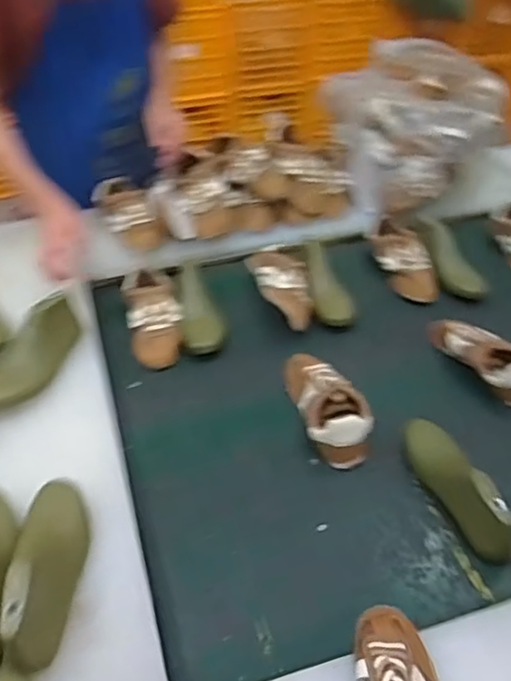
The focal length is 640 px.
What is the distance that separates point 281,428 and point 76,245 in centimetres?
49.5

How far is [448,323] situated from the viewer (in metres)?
1.098

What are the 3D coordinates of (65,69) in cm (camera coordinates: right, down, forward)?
(-35.0, -49.6, 125.0)

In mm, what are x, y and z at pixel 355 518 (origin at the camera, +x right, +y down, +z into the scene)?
(137, 245, 851)

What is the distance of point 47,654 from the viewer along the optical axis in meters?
0.633

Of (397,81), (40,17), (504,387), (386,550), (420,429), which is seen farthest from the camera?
(397,81)

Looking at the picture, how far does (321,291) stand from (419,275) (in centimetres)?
21.3

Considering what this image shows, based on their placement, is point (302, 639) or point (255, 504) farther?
point (255, 504)

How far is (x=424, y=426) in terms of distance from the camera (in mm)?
904

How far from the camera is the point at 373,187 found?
1.386 metres

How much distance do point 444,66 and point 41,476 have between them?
1.183m

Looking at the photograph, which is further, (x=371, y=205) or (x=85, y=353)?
(x=371, y=205)

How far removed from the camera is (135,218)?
1323 millimetres

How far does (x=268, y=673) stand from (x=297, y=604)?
102mm

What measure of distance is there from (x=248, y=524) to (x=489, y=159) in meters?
1.058

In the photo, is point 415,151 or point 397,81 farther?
point 397,81

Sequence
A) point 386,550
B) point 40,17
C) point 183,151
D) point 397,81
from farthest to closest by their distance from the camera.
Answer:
point 397,81, point 183,151, point 40,17, point 386,550

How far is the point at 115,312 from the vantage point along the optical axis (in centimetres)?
117.7

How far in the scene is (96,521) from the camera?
0.776 metres

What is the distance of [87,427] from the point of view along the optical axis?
3.060ft

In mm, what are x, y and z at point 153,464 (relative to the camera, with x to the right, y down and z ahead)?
(-144, 178, 899)

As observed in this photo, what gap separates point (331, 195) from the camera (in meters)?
1.464

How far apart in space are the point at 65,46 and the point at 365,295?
70.9 centimetres
